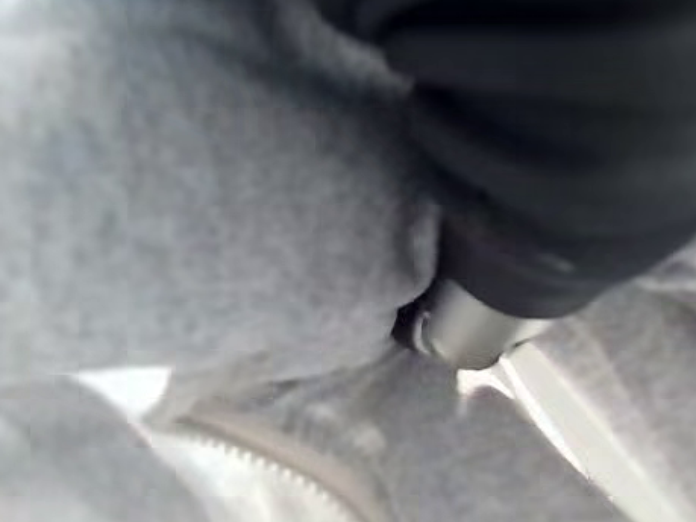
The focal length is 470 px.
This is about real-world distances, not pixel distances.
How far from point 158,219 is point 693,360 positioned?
0.292 feet

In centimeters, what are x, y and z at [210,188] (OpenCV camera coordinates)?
(-2.1, -1.1, 7.3)

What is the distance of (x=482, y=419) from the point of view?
0.083 metres

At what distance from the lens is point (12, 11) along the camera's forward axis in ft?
0.212

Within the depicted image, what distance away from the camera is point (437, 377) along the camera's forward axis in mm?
86

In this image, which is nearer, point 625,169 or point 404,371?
point 625,169

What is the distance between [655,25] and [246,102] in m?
0.053

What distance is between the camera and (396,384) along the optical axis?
0.087m

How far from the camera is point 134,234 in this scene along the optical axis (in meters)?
0.069

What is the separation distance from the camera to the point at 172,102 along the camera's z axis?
2.78 inches

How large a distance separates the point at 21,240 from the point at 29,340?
0.047 ft

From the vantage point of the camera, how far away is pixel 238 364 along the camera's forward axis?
8.3cm

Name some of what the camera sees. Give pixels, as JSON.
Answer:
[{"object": "zip", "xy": [293, 475]}]

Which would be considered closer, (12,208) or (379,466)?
(12,208)

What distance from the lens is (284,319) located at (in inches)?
3.22

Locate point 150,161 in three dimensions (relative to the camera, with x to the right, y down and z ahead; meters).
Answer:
(-0.029, -0.014, 0.070)

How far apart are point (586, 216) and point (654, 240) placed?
0.013 m
